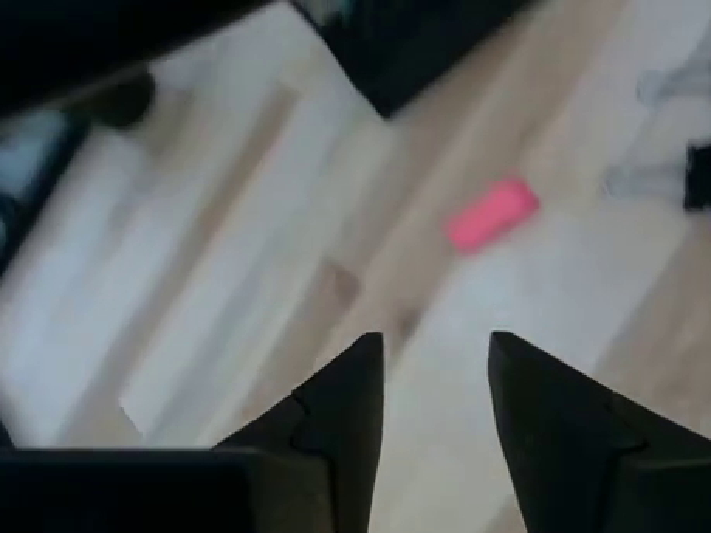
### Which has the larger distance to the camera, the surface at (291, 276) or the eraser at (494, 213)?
The surface at (291, 276)

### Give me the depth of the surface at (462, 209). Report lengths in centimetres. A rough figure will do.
28 centimetres

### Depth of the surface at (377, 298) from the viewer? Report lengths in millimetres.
298 millimetres

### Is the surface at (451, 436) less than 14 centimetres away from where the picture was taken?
No

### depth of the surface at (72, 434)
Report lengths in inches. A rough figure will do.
16 inches

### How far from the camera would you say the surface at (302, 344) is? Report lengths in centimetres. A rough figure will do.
32 centimetres

